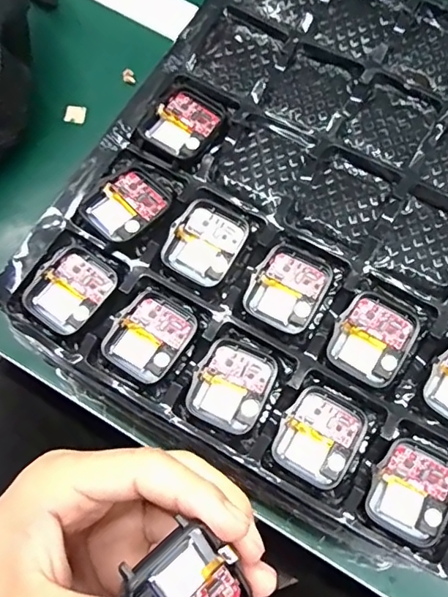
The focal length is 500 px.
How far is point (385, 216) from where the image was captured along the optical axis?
26.4cm

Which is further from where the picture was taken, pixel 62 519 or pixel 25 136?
pixel 25 136

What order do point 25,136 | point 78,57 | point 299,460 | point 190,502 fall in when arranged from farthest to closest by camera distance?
1. point 78,57
2. point 25,136
3. point 299,460
4. point 190,502

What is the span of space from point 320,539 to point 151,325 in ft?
0.595

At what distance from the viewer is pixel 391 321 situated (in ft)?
0.800

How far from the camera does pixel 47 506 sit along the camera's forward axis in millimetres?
188

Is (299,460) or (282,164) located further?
(282,164)

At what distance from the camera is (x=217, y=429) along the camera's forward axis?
24.4 centimetres

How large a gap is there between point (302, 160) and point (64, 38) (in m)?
0.301

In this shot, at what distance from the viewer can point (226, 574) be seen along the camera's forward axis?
0.174 meters

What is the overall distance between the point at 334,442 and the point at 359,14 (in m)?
0.261

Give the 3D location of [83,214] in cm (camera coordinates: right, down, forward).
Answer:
(-7.3, -4.4, 27.9)

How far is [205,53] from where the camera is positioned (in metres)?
0.312

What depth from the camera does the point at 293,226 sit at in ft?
0.884

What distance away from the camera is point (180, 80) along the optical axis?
30.3 centimetres

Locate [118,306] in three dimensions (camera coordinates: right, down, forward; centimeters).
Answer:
(-5.3, 0.5, 26.4)

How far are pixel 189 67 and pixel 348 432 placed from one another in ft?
0.746

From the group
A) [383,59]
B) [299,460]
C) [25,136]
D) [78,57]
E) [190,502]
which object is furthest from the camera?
[78,57]

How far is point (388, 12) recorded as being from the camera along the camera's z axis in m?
0.308

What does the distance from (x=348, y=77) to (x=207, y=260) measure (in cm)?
14.1

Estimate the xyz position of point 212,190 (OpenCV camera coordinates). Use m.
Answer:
(-0.005, -0.059, 0.281)

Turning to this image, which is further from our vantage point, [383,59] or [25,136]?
[25,136]

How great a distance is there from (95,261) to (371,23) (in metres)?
0.221
